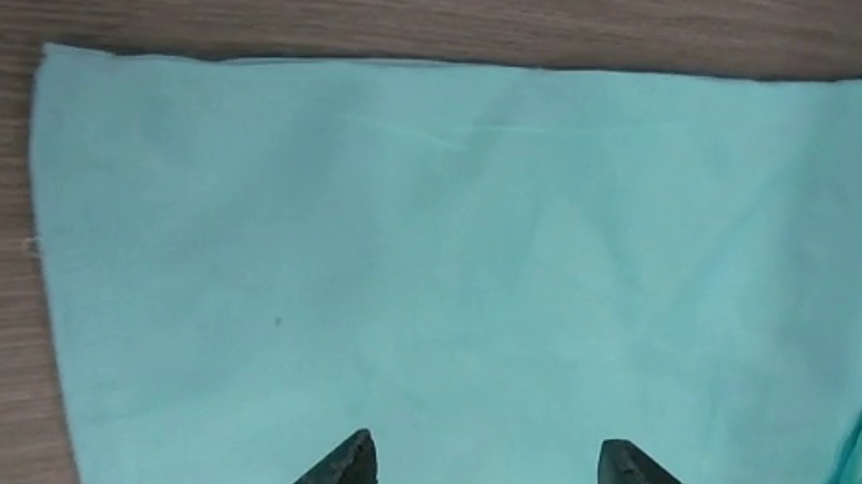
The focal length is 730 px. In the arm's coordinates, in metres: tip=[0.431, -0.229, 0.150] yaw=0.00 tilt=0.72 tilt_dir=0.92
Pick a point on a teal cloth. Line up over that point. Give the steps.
Teal cloth: pixel (794, 285)
Going straight down, the gripper lands at: (319, 300)
Offset right in the picture ≈ 0.238 m
Offset up in the picture ≈ -0.019 m, after correcting for the viewing angle (in raw pixels, the point is above the landing spot)
Picture right, in the arm's axes = (cos(yaw), sin(yaw)) = (cos(0.00), sin(0.00)) = (1.000, 0.000)
Picture up, in the arm's axes = (-sin(yaw), cos(yaw)) = (0.000, 1.000)
Move = offset right * picture right + offset up * picture up = 0.238 * (1.000, 0.000) + (-0.019) * (0.000, 1.000) = (0.238, -0.019) m
Goal = tip + move = (0.431, -0.229) + (0.238, -0.019) = (0.669, -0.248) m
Distance to move = sqrt(0.238^2 + (-0.019)^2) = 0.239 m
Lined up before moving (within 0.02 m)? 0.239 >= 0.02, so no
